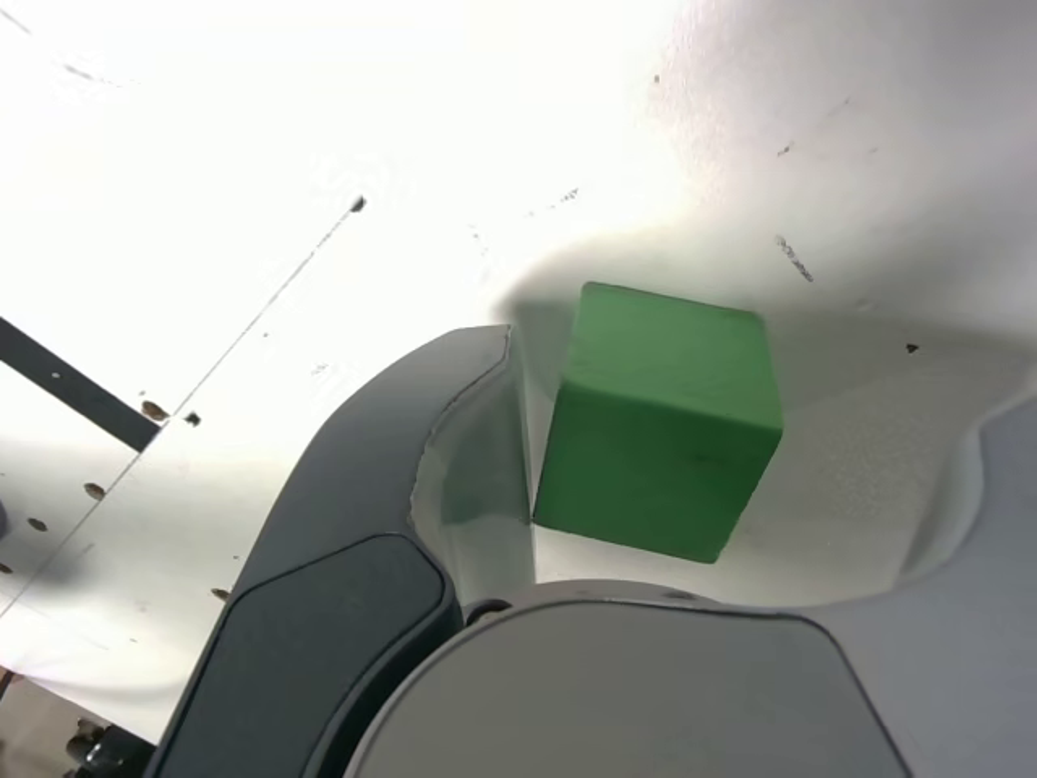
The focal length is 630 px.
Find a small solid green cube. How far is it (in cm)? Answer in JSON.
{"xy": [665, 436], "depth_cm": 11.0}
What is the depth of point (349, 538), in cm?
7.5
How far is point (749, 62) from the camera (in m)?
0.110
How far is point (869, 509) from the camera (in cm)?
16.5
